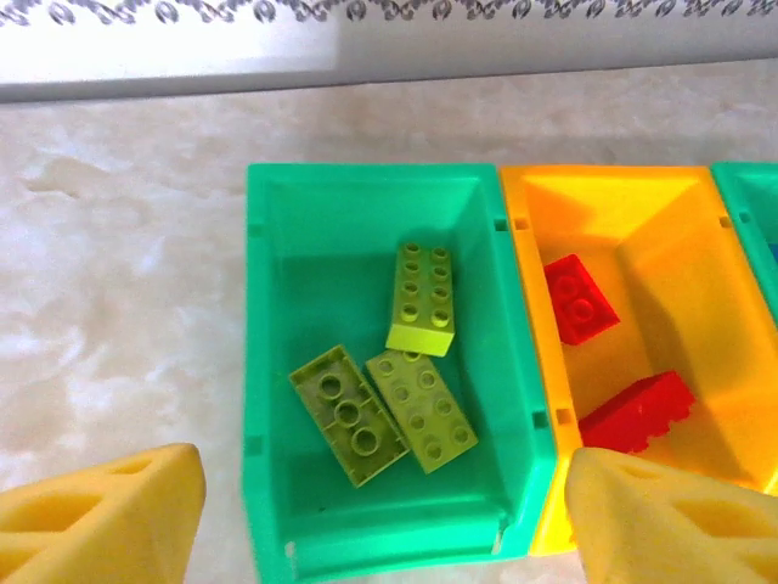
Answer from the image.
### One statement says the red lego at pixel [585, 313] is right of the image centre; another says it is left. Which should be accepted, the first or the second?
The first

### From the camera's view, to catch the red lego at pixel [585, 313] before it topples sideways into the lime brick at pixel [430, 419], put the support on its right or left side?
Left

